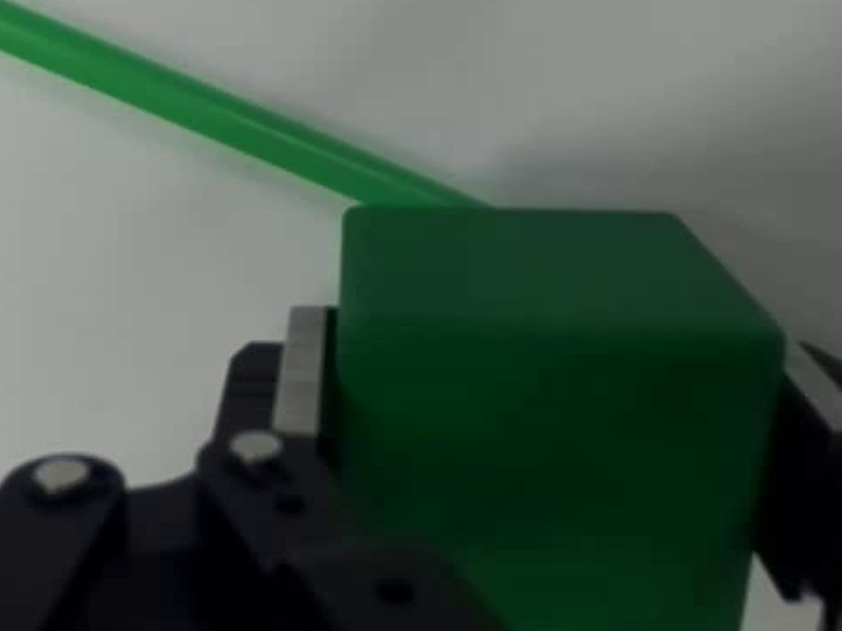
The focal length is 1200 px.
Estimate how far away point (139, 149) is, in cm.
20.5
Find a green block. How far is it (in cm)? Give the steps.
Pixel: (560, 349)
Endpoints: (339, 408), (764, 439)
Size in pixels = √((764 − 339)² + (439 − 408)²) = 426 px
Actual size ≈ 5.2 cm
Depth = focal length × actual size / size in pixels = 1200 × 5.2 / 426 = 14.6 cm
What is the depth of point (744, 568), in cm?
15.2
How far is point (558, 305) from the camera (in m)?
0.150
